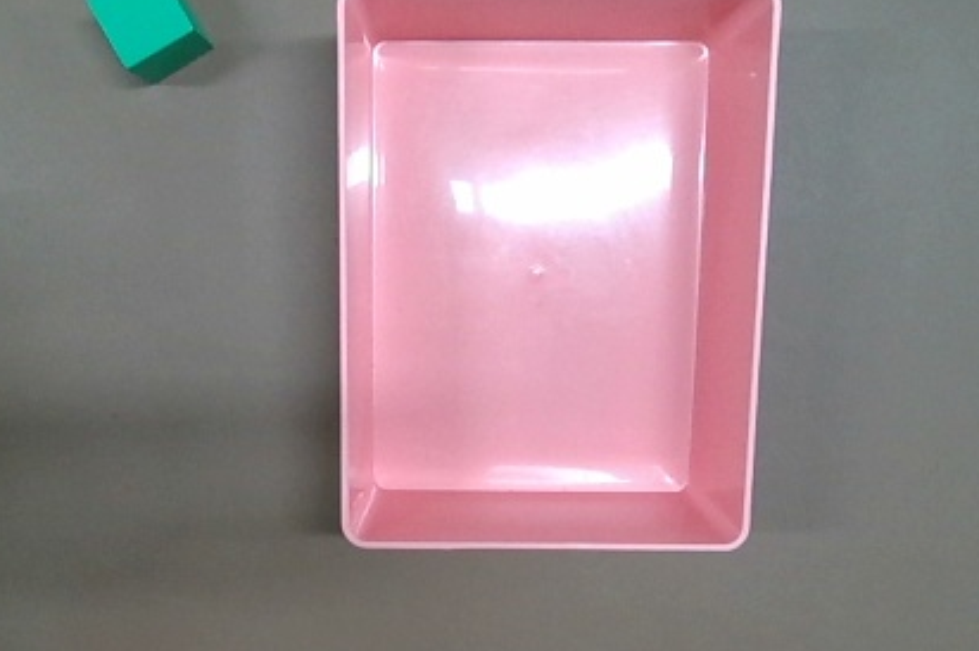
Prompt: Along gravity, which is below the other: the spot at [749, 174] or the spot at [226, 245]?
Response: The spot at [226, 245] is lower.

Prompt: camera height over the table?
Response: The camera is at 62.3 cm.

